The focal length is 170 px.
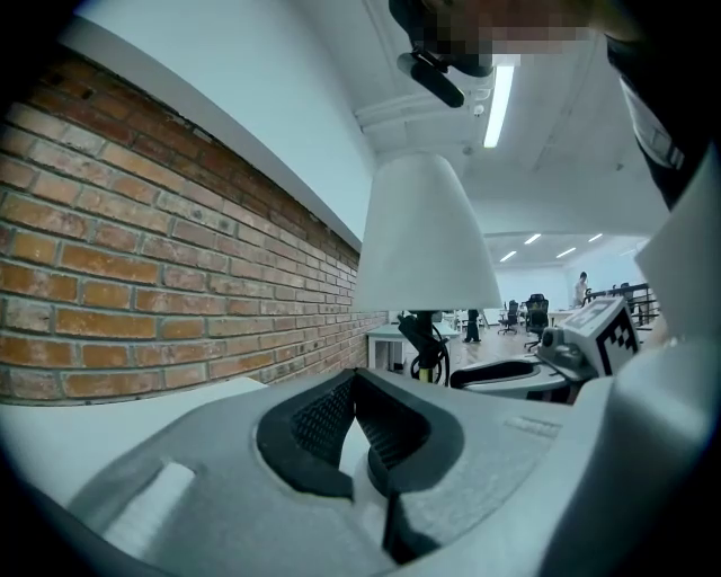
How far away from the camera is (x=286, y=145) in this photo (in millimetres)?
457

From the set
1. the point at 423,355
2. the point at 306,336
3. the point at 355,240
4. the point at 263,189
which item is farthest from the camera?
the point at 355,240

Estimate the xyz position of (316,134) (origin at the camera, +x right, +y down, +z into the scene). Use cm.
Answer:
(-20.1, -71.5, 62.6)

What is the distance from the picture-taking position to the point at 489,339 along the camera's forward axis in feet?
12.453

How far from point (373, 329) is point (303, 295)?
1.121 m

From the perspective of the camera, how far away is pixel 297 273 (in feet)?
2.364

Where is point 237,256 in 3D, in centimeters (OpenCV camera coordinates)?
(-37.1, -9.3, 45.0)

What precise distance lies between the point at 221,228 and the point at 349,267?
93.8 centimetres

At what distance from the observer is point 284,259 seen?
647mm

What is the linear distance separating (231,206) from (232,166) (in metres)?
0.144

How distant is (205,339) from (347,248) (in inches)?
41.12

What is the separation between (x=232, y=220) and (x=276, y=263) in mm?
221

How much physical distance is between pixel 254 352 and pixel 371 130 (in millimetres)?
2099

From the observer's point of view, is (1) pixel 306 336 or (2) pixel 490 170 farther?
(2) pixel 490 170

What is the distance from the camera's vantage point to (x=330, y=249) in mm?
1012

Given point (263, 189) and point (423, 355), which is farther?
point (263, 189)

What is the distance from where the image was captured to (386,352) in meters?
2.395

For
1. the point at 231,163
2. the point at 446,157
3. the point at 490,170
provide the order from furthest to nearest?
the point at 490,170
the point at 446,157
the point at 231,163

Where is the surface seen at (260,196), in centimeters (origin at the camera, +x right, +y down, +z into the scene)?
(-35.5, -32.8, 52.4)

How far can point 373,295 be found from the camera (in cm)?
14.4

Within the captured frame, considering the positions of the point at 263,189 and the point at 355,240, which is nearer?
the point at 263,189

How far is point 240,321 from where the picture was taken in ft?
1.474

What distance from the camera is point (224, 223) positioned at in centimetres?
40.5
